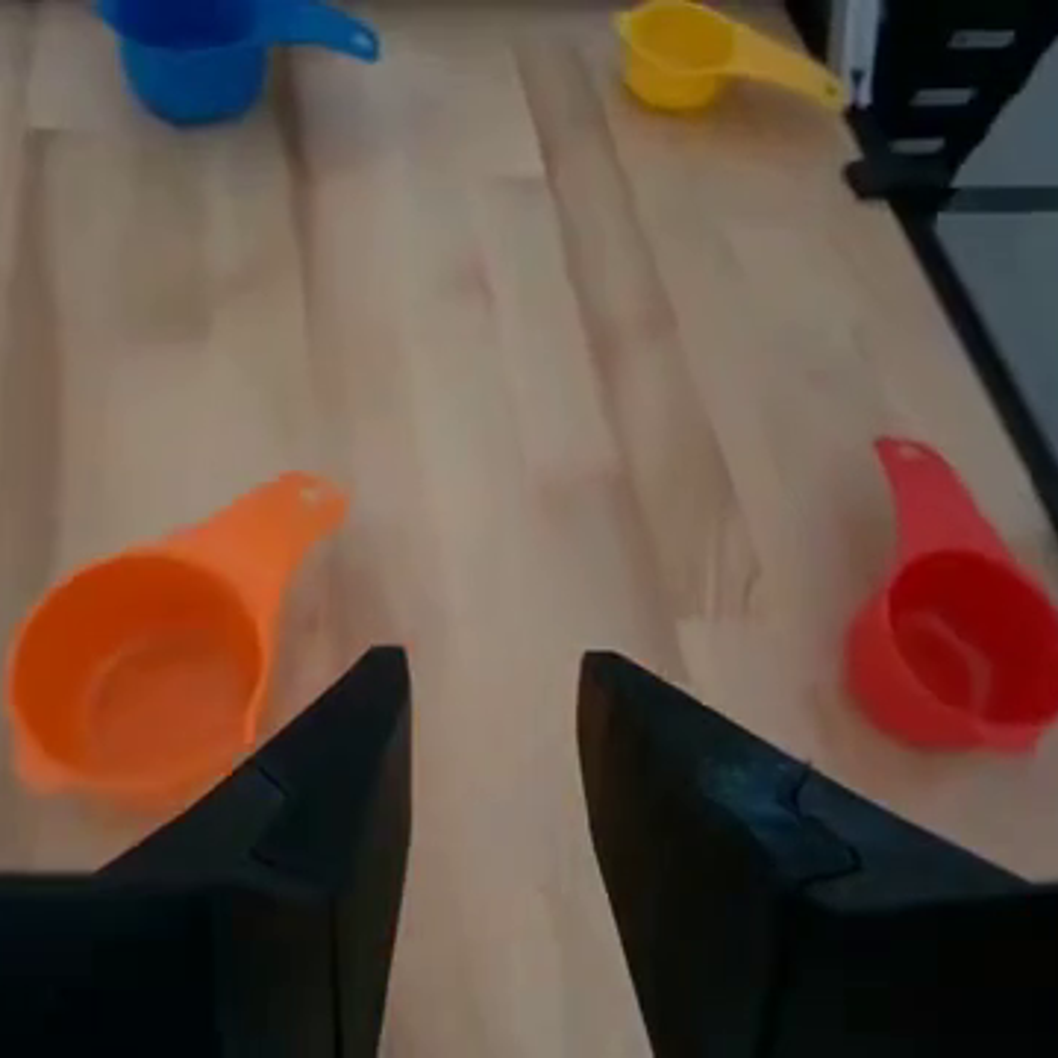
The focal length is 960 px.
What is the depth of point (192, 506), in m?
0.40
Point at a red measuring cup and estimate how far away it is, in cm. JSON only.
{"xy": [965, 650], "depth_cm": 39.1}
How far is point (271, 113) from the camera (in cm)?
52.9
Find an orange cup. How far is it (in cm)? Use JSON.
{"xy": [142, 659], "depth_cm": 36.6}
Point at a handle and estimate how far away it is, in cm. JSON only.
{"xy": [762, 60], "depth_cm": 54.5}
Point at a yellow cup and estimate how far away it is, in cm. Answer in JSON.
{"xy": [692, 48], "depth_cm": 55.4}
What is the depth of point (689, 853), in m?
0.08
